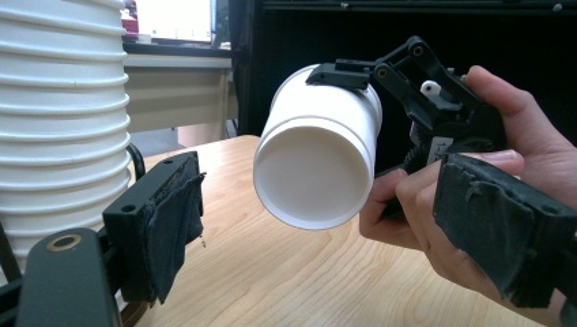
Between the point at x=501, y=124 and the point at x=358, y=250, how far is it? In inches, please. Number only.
8.5

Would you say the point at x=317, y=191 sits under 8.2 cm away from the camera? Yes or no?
no

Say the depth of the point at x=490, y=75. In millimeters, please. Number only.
167

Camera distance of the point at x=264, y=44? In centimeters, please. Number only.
150.0

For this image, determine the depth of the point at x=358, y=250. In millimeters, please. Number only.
342

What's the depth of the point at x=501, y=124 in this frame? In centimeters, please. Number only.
17.1

